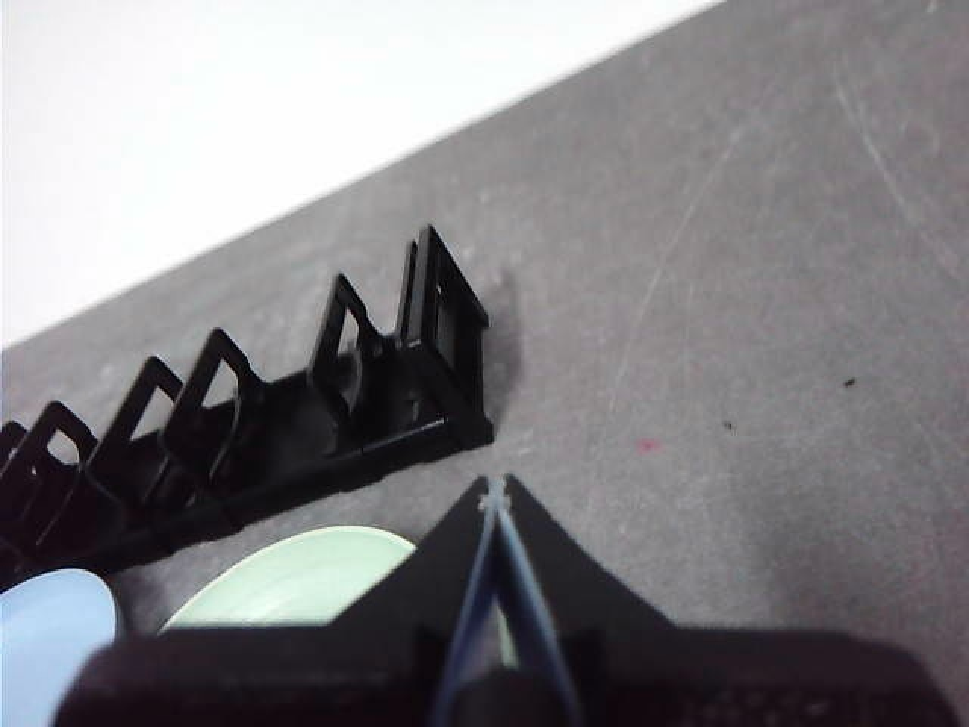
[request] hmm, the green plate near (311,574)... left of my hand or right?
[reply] Left.
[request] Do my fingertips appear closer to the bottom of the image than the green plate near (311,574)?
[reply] No.
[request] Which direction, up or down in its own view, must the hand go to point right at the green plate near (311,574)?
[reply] Down.
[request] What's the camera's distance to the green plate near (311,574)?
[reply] Around 0.330 meters.
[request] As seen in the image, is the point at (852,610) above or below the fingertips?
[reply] Below.
